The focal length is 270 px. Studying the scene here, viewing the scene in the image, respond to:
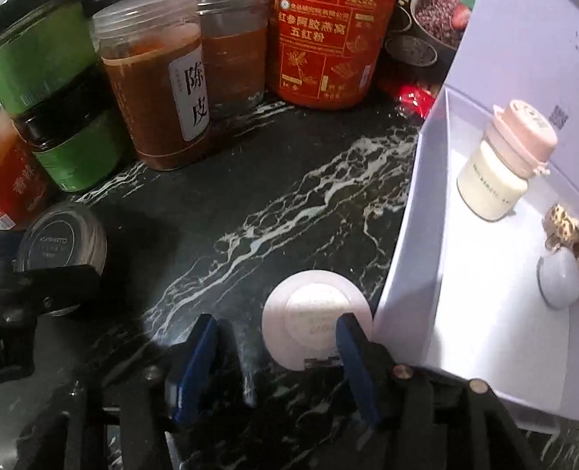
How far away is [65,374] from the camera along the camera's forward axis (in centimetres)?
10.4

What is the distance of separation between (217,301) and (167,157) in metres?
0.103

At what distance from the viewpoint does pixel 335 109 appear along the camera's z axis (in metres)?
0.215

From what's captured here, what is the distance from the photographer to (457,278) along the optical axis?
6.14 inches

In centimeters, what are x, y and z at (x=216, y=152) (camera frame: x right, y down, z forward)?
(-5.4, -6.1, 18.8)

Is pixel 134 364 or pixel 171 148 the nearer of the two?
pixel 134 364

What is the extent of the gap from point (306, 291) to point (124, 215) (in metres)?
0.129

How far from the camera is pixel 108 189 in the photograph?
167 mm

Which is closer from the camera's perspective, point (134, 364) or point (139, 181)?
point (134, 364)

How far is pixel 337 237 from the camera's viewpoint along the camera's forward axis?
6.43 inches

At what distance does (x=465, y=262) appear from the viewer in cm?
16.1

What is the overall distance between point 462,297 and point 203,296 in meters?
0.164

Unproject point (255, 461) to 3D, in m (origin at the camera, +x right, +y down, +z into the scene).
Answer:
(-0.015, 0.115, 0.100)

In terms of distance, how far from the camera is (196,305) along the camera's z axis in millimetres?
137

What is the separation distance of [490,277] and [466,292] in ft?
0.098

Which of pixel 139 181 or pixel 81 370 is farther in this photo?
pixel 139 181

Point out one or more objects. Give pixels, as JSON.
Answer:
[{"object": "white round compact", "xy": [318, 325]}, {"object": "red canister", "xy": [327, 27]}, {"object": "brown-filled clear jar", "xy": [155, 85]}, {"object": "pink cap", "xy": [527, 131]}]

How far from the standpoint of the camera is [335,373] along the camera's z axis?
12.6cm
